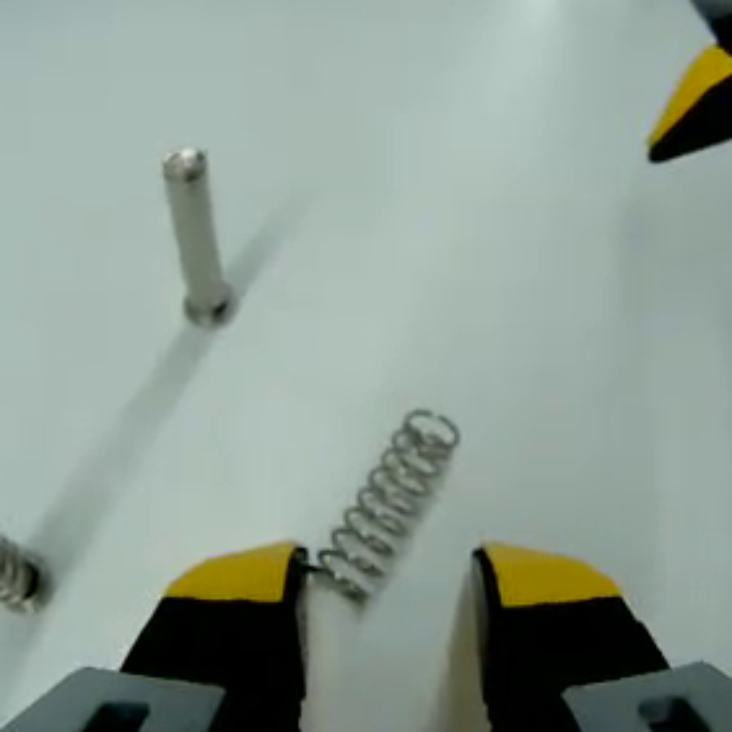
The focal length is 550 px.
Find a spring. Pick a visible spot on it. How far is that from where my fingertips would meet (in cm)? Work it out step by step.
Where the fingertips would meet: at (396, 548), depth ≈ 11.6 cm
Spring: at (380, 523), depth ≈ 12.8 cm
Ahead = object depth - fingertip depth = 12.8 - 11.6 = 1.2 cm
Right of the fingertips ≈ -0.4 cm
Down from the fingertips ≈ -0.1 cm
Distance = sqrt(ahead^2 + right^2 + down^2) = sqrt(1.2^2 + (-0.4)^2 + (-0.1)^2) = 1.3 cm
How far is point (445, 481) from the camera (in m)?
0.139
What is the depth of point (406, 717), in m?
0.097
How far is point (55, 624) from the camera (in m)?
0.099
